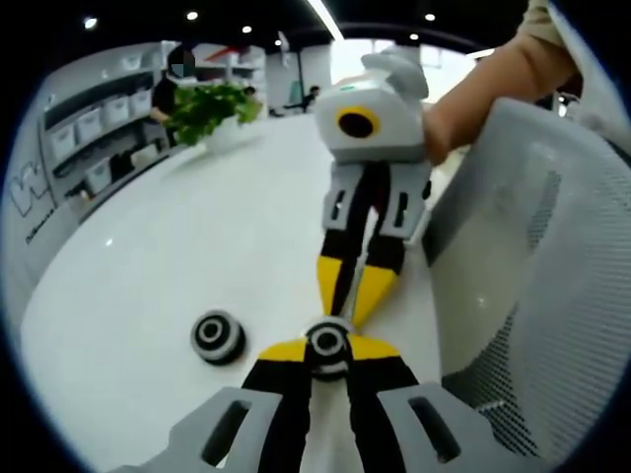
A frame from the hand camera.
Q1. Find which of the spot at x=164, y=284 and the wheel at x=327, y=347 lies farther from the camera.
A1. That's the spot at x=164, y=284.

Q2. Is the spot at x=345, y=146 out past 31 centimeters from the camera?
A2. no

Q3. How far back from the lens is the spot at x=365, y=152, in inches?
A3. The spot at x=365, y=152 sits about 5.6 inches away.

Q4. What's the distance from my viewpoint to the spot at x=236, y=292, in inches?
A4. Roughly 7.2 inches from the viewpoint.

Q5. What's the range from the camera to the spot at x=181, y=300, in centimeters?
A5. Close to 17.4 centimeters.

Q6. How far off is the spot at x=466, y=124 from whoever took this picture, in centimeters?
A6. 17.3 centimeters.

